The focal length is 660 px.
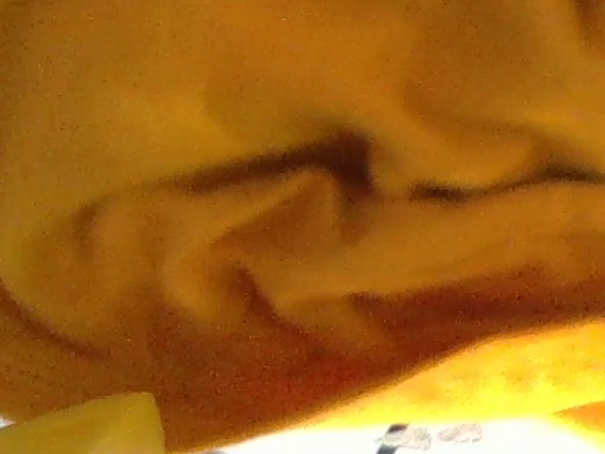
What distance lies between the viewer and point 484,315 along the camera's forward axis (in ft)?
0.380

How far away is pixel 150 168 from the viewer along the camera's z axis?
4.25 inches

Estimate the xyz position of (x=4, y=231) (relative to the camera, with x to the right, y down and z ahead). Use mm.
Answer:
(-47, 1, 110)

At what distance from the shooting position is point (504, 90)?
0.346 ft

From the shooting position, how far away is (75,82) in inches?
3.98

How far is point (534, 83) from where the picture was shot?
104 mm

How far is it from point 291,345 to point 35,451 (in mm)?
49

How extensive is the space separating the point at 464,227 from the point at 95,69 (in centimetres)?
6.4

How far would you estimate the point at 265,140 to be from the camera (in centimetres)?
10.9

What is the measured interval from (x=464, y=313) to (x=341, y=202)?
3.0 centimetres

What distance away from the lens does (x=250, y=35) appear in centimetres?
10.0

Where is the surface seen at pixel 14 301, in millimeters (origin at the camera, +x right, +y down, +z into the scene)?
(-48, 12, 116)

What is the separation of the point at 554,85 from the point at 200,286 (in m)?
0.068

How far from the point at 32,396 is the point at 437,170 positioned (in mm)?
79

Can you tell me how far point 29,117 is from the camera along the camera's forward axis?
0.104 metres

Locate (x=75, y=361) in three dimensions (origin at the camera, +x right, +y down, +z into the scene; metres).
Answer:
(-0.039, 0.023, 0.120)

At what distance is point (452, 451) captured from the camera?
0.146 metres
